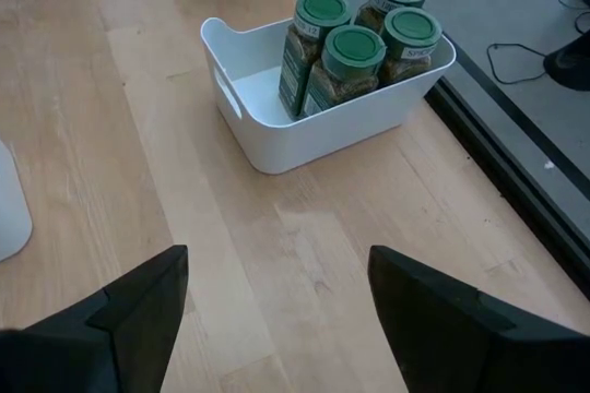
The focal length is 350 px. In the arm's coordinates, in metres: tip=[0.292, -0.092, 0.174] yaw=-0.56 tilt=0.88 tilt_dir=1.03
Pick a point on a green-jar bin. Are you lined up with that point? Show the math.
Green-jar bin: pixel (332, 109)
Going straight down, the gripper lands at: (265, 341)
Gap right in the picture ≈ 0.053 m
Gap up in the picture ≈ 0.153 m
Picture right, in the arm's axes = (cos(yaw), sin(yaw)) = (cos(-0.56), sin(-0.56)) = (0.847, -0.531)
Picture up, in the arm's axes = (-sin(yaw), cos(yaw)) = (0.531, 0.847)
Move = gap right × picture right + gap up × picture up = 0.053 × (0.847, -0.531) + 0.153 × (0.531, 0.847) = (0.126, 0.101) m
Goal = tip + move = (0.292, -0.092) + (0.126, 0.101) = (0.418, 0.009) m
Distance to move = √(0.126² + 0.101²) = 0.161 m
Lined up (within 0.02 m)? 0.161 ≥ 0.02, so no
